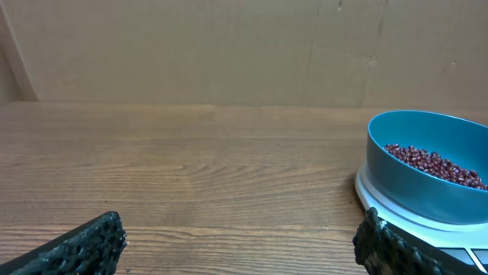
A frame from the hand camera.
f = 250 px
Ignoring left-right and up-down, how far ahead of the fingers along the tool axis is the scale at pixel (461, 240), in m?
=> about 0.114 meters
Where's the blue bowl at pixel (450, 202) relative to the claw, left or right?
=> right
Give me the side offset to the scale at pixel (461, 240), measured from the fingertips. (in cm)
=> right by 22.7 centimeters
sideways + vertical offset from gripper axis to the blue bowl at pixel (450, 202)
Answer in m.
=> right by 0.193 meters, then down by 0.084 meters
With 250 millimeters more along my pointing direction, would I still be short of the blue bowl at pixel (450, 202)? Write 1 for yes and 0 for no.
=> 0
